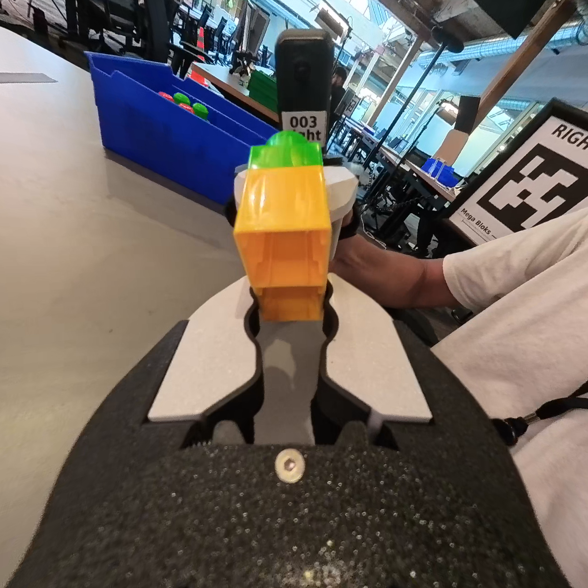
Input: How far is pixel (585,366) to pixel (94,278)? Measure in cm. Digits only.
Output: 50
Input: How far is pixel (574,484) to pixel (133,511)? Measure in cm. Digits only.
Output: 39
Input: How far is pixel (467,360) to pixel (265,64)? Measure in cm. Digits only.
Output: 564
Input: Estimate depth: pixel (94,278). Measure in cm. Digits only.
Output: 21
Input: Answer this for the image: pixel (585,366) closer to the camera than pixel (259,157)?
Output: No.
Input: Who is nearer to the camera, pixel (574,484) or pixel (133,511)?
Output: pixel (133,511)
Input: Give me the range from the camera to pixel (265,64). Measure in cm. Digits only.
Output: 424
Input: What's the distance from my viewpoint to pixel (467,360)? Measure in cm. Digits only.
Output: 37
